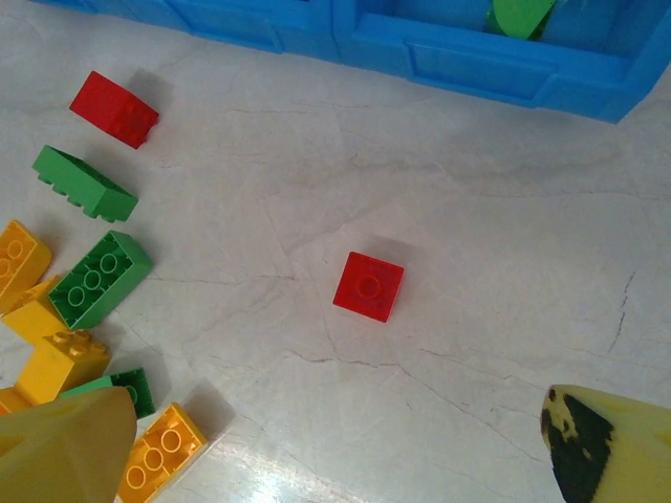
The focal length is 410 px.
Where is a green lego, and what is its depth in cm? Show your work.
Pixel: (91, 191)
Edges: (38, 156), (127, 217)
Apparent size = √((127 − 38)² + (217 − 156)²) = 108 px
Actual size ≈ 7.2 cm
Depth = focal length × actual size ÷ apparent size = 410 × 7.2 ÷ 108 = 27.3 cm
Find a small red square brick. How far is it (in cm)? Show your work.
Pixel: (369, 285)
Edges: (359, 313), (378, 259)
Apparent size = √((378 − 359)² + (313 − 259)²) = 57 px
Actual size ≈ 3.1 cm
Depth = focal length × actual size ÷ apparent size = 410 × 3.1 ÷ 57 = 22.3 cm
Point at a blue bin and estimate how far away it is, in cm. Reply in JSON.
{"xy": [600, 57], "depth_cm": 18.4}
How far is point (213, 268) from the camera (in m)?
0.276
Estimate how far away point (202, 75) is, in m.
0.297
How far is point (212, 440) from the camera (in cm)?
26.1
